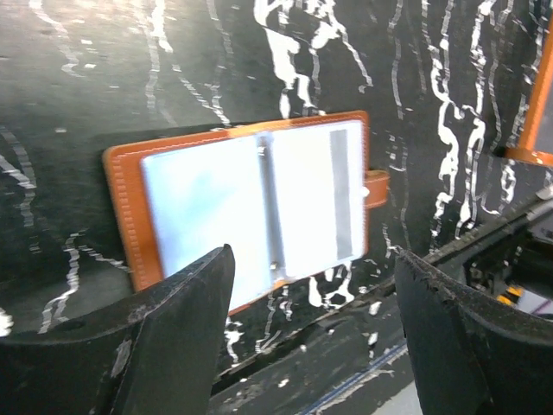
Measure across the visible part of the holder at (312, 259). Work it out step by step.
Real size ≈ 10.0 cm
Opposite edges: (238, 126), (266, 294)
Size in pixels = sqrt((266 - 238)^2 + (294 - 126)^2) = 170 px
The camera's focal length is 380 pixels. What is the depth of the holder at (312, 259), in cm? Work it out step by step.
Distance = focal length * real size / size in pixels = 380 * 10.0 / 170 = 22.4 cm
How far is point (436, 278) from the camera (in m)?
0.108
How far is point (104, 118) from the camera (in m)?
0.163
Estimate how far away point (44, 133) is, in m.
0.152
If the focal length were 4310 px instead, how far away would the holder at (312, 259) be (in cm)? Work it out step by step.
Distance = focal length * real size / size in pixels = 4310 * 10.0 / 170 = 253.5 cm
